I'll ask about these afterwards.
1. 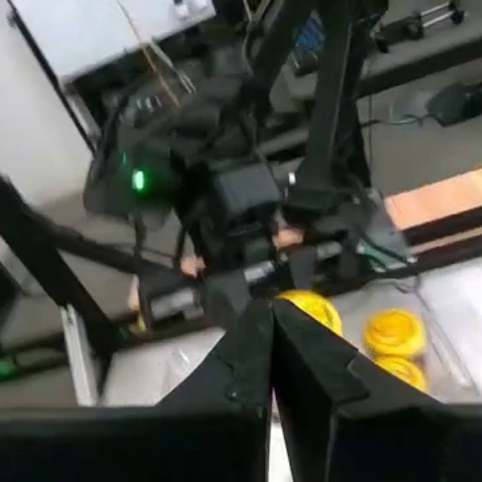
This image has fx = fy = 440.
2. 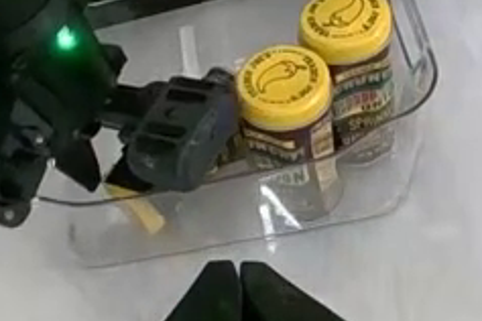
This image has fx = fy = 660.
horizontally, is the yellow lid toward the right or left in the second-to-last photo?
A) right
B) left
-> A) right
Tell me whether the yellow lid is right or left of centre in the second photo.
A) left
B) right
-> B) right
